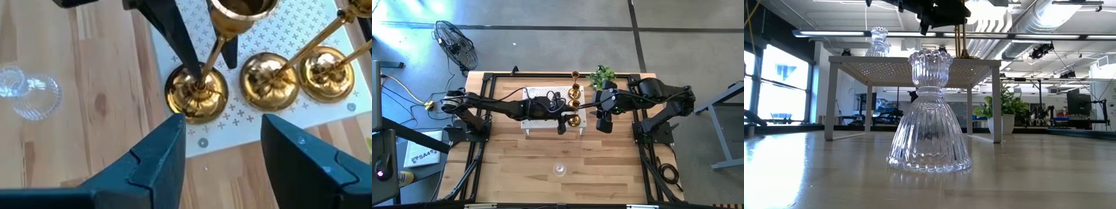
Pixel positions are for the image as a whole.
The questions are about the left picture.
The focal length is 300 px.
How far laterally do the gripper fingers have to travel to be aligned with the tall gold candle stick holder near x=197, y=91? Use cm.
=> 1.3 centimeters left.
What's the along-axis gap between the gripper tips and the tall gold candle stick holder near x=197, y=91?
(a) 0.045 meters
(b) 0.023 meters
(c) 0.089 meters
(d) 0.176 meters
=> (d)
